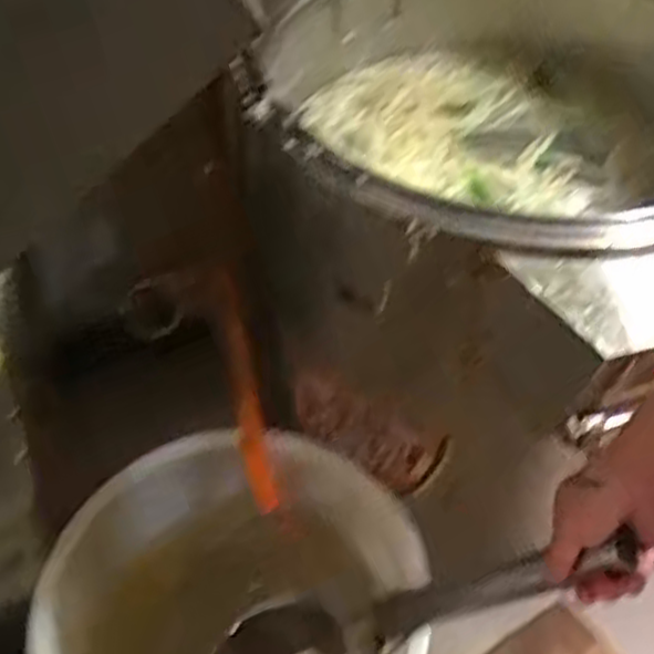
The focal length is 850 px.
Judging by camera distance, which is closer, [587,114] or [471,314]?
[471,314]

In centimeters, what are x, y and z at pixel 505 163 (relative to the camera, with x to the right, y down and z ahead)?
(19.7, -18.1, 94.1)

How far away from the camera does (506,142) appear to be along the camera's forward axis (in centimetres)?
96.4

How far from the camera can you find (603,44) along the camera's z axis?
1.036 metres

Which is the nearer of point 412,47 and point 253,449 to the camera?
point 253,449

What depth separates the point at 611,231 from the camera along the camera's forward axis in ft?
2.157

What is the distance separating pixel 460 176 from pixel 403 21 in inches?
9.28

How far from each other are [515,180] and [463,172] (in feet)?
0.189

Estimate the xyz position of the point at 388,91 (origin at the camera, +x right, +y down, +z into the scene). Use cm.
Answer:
(7.4, -27.9, 101.5)

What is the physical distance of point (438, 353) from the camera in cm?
71.9

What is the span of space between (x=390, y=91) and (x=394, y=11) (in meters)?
0.100

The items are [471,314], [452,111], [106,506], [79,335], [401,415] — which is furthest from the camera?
[79,335]

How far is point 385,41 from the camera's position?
1.033 m

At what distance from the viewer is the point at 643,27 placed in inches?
40.85

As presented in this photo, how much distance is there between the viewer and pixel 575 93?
1.013 m

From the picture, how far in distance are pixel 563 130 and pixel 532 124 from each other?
3.6 centimetres

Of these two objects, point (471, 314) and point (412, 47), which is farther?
point (412, 47)

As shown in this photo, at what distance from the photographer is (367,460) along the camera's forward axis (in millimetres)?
923

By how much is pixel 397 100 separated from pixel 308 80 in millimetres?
108

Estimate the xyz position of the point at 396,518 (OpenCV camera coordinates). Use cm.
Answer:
(8.4, 23.0, 101.7)

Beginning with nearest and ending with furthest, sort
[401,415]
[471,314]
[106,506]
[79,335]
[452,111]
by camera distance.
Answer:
[471,314], [401,415], [106,506], [452,111], [79,335]

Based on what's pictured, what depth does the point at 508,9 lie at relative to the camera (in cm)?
104.5

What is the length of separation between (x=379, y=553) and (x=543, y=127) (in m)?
0.540
